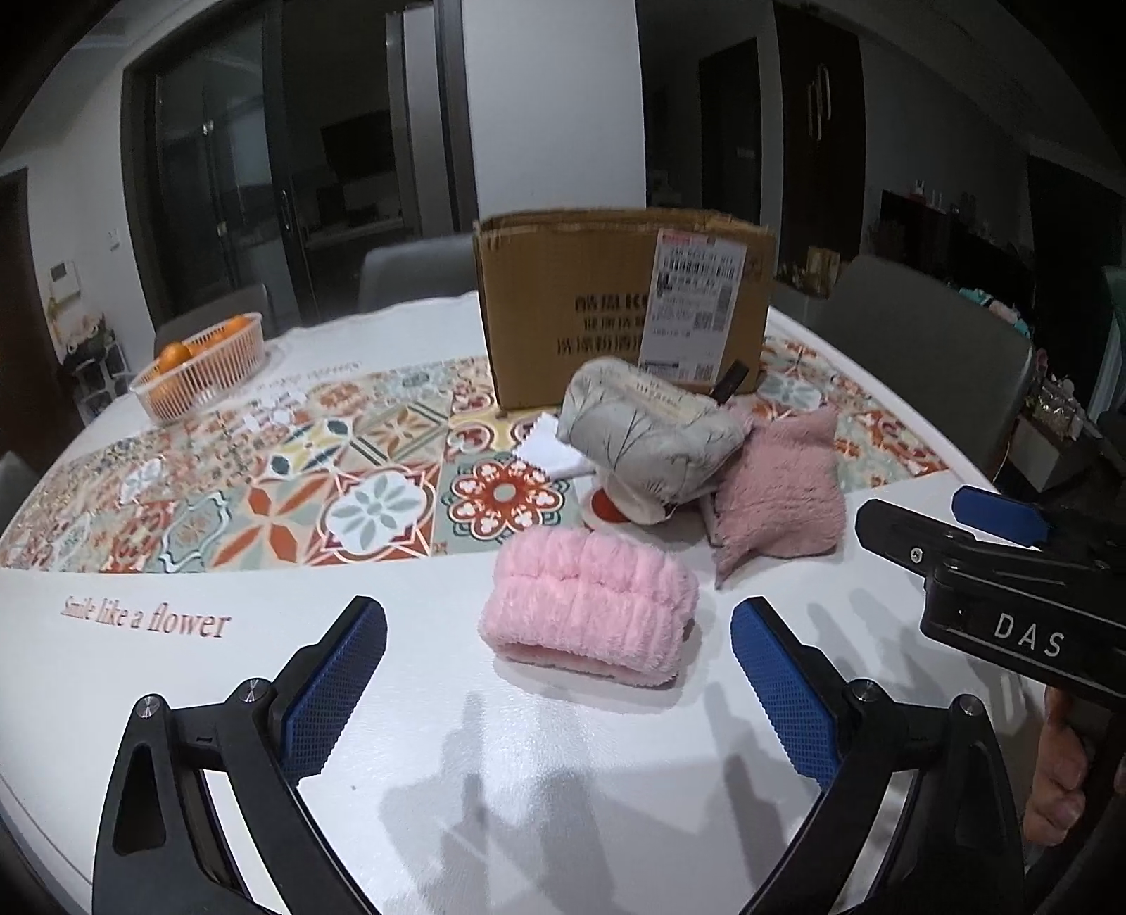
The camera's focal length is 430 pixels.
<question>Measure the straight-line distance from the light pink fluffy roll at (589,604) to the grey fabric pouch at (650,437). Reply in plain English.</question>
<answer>The distance from the light pink fluffy roll at (589,604) to the grey fabric pouch at (650,437) is 0.080m.</answer>
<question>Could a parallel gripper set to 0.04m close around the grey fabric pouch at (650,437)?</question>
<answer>No.</answer>
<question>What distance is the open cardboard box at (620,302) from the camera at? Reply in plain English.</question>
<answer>The range from the camera to the open cardboard box at (620,302) is 0.306m.</answer>
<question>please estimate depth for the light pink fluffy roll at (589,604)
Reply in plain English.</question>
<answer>In this image, the depth of the light pink fluffy roll at (589,604) is roughly 0.161m.</answer>
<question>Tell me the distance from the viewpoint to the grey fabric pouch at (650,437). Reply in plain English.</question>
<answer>The grey fabric pouch at (650,437) sits 0.193m from the camera.</answer>
